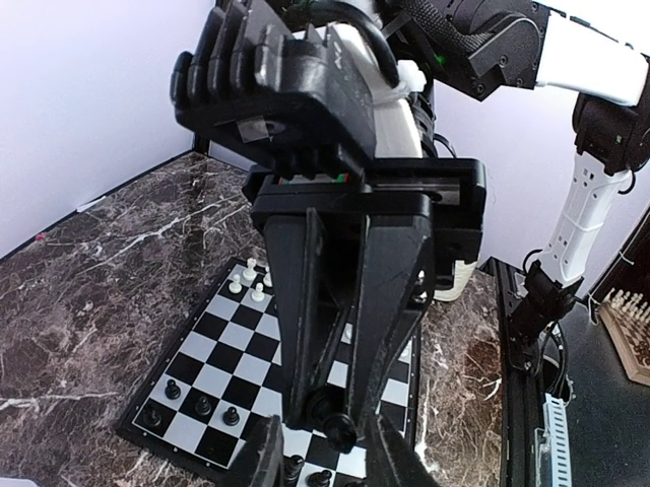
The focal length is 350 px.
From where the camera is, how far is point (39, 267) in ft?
1.222

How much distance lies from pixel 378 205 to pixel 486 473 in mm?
378

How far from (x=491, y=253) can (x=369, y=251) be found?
696mm

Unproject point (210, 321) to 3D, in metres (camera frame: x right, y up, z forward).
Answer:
(-0.121, -0.087, 0.381)

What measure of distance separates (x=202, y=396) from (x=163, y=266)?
22.1 cm

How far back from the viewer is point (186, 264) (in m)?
0.464

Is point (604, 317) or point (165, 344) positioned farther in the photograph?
point (604, 317)

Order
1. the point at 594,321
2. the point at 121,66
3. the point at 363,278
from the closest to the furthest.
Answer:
the point at 363,278 → the point at 121,66 → the point at 594,321

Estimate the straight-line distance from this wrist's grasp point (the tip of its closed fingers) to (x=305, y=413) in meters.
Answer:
0.028

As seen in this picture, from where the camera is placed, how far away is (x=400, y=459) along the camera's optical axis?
2.58 inches

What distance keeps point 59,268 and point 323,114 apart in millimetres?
479

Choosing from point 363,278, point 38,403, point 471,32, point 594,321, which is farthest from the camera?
point 594,321

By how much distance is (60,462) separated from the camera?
213 millimetres

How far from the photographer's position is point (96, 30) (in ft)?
1.266

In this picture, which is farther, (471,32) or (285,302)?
(471,32)

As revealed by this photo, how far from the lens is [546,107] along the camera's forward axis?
518mm

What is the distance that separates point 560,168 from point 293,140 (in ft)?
2.297

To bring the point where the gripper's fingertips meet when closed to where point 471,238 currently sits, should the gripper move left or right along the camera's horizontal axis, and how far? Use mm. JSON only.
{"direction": "right", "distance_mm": 58}

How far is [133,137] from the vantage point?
1.912ft

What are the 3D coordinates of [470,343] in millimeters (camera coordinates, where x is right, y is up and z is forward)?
(231, -148, 475)

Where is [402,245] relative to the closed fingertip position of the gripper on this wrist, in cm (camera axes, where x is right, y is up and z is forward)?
(2.5, 5.4, 1.7)

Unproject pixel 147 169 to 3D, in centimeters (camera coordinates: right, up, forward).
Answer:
(-34.9, 15.5, 65.3)

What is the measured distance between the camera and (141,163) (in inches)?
25.02

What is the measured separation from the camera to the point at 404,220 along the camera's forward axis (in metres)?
0.111

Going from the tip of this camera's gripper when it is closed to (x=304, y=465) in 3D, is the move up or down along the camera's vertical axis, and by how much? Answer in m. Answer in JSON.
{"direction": "down", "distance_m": 0.146}

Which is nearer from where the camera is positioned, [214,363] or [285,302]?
[285,302]

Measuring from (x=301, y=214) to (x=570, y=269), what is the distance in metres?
0.434
